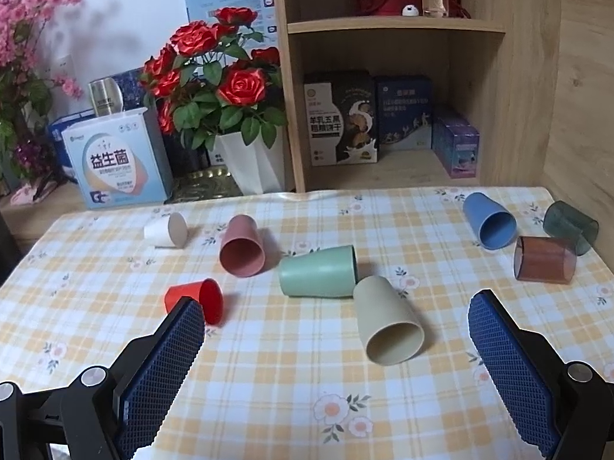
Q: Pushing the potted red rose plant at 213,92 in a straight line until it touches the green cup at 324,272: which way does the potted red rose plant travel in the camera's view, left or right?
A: Right
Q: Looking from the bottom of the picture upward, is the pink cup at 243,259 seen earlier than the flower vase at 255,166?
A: Yes
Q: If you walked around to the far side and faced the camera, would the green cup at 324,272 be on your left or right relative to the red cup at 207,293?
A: Left
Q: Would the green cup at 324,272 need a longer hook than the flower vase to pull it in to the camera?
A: No
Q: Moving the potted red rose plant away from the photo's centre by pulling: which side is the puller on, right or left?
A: Left
